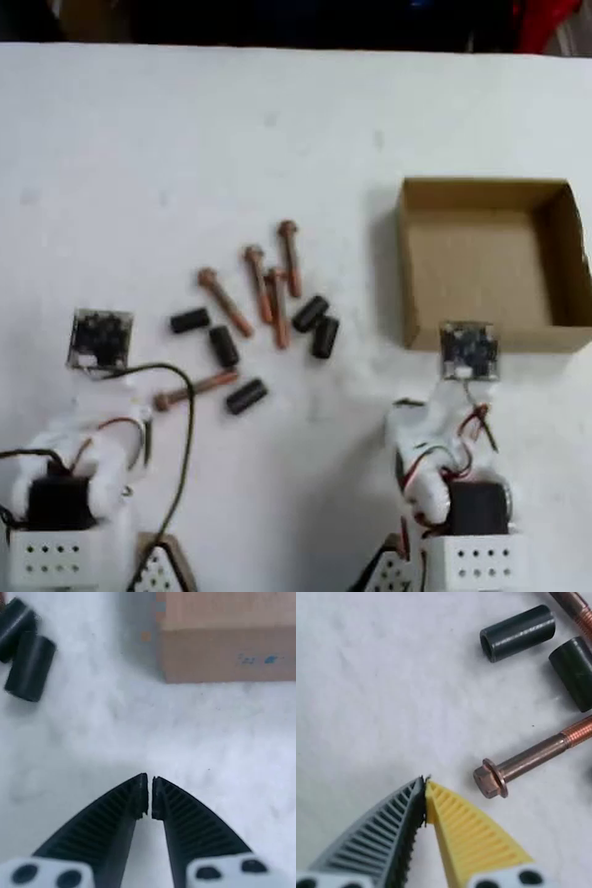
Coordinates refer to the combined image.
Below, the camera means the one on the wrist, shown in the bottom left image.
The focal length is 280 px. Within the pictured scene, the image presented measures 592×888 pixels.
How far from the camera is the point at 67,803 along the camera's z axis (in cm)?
15.8

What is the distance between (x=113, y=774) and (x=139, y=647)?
0.076 meters

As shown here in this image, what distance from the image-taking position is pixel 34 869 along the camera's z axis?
0.250ft

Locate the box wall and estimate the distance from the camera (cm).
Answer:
(255, 650), 12.7 cm

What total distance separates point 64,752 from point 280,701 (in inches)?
5.02

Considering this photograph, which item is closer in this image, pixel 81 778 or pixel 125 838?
pixel 125 838

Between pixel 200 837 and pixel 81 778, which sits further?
pixel 81 778

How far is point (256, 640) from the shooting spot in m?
0.119

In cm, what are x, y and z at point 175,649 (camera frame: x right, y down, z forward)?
(1.3, -4.2, 12.7)

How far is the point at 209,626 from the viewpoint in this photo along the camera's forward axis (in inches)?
4.39

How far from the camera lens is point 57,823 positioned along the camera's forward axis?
15.8 cm

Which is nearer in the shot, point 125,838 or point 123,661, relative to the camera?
point 125,838

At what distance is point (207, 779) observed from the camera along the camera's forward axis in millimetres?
156

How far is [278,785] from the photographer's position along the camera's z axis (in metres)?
0.153

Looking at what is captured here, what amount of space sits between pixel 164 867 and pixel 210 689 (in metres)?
0.103

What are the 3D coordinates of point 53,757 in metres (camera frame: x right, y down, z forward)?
(-0.054, 0.010, 0.162)

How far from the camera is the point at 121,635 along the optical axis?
16.7cm

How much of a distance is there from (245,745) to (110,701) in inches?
3.24
